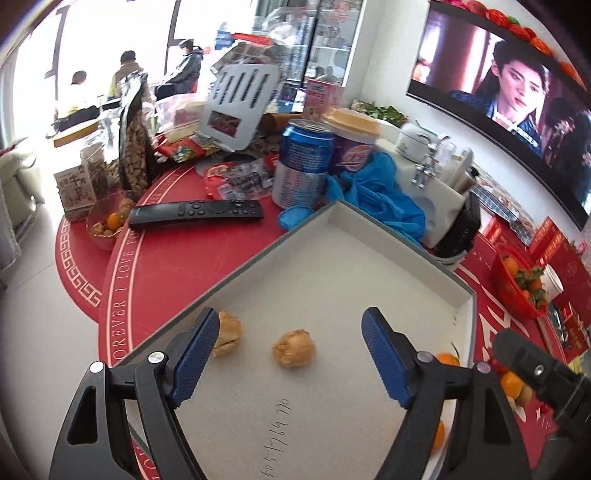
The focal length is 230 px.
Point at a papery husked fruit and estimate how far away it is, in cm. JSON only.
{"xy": [294, 348], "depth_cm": 13.8}
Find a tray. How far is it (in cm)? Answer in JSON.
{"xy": [388, 259], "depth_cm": 25.3}
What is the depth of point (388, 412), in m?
0.130
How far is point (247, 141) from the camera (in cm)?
25.9
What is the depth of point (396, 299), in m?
0.213
